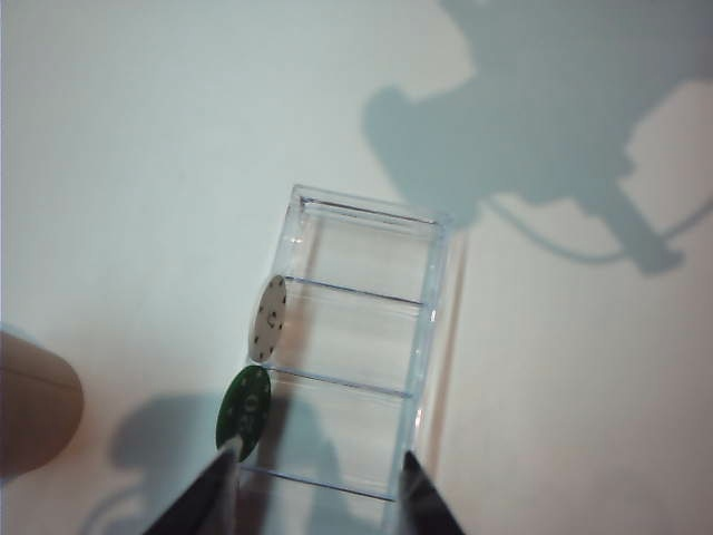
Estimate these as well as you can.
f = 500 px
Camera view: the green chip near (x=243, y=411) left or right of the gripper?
Left.

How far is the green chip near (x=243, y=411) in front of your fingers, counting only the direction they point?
8.2 cm.

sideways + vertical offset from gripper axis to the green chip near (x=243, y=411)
4.0 cm left and 6.7 cm down.

